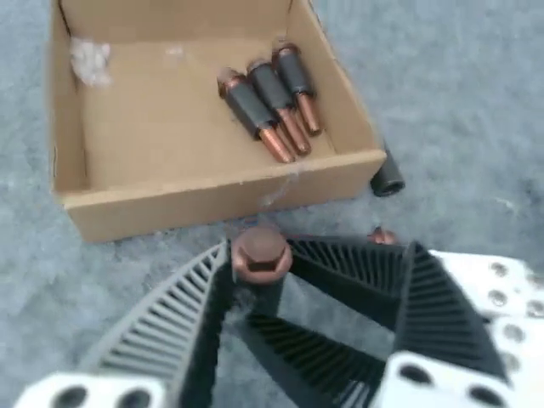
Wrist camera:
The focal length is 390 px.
**In this picture, how far from the camera is the box located at (212, 200)? No need to be exact.**
177mm

**Tell me if pixel (428, 172) is beyond 500mm from the camera. (yes/no)**
no

**For my depth test, please say which of pixel (203, 393) and pixel (35, 63) is the farther object.**
pixel (35, 63)

**closer one? pixel (21, 285) / pixel (317, 255)**
pixel (317, 255)

